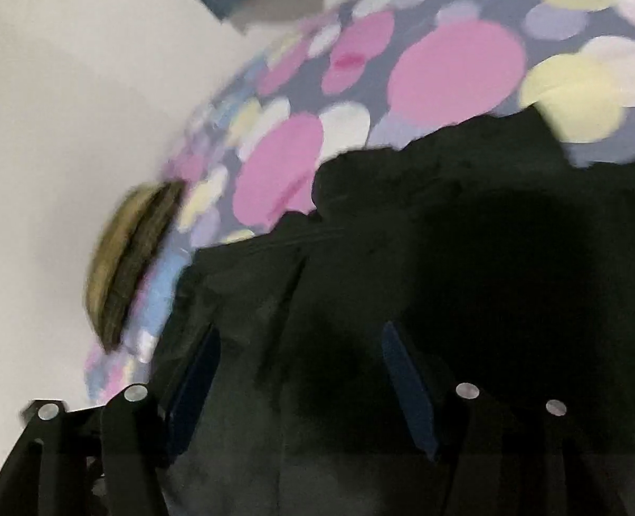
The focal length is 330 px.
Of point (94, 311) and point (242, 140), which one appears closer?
point (242, 140)

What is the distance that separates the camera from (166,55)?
2.596ft

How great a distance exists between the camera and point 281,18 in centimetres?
64.6

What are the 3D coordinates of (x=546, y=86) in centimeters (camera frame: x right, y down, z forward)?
(19.1, -13.8, 19.0)

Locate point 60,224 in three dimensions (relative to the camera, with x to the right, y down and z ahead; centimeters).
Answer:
(-80.4, -10.1, 78.3)

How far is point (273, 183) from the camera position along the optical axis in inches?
15.76

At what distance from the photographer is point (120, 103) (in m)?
0.91

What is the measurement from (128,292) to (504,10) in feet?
2.59

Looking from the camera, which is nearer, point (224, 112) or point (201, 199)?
point (201, 199)

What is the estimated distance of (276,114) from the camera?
18.82 inches

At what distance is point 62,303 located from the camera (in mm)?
775

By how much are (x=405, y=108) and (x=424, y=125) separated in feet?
0.13

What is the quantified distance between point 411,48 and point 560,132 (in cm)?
22.4

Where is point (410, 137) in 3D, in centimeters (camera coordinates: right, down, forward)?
(8.6, -10.9, 27.4)

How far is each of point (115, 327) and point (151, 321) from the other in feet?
0.57

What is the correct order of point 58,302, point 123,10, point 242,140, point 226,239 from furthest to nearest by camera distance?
point 58,302 → point 123,10 → point 242,140 → point 226,239

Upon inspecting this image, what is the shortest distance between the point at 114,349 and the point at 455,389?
0.74 meters

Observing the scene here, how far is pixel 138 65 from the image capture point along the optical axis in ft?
2.73

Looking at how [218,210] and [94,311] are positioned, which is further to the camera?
[94,311]

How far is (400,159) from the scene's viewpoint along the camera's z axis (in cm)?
24.1

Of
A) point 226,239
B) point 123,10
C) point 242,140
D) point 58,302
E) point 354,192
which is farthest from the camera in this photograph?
point 58,302

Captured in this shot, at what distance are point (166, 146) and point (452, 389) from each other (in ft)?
4.09

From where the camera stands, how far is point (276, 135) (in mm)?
450
